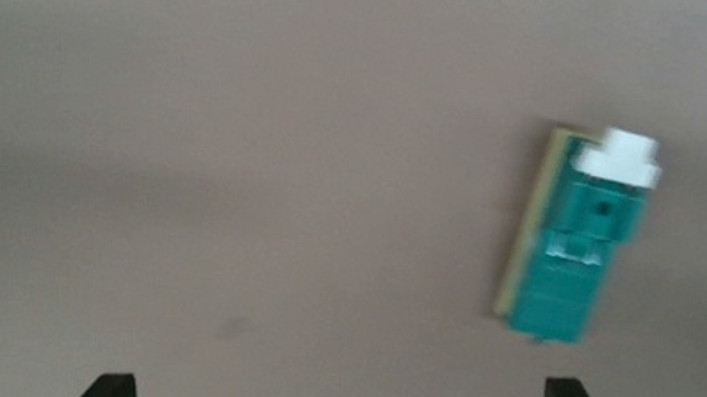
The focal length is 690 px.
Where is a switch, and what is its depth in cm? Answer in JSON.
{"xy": [583, 237], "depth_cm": 36.9}
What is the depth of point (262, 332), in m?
0.424
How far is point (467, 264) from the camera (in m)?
0.418
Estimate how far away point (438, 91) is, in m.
0.392
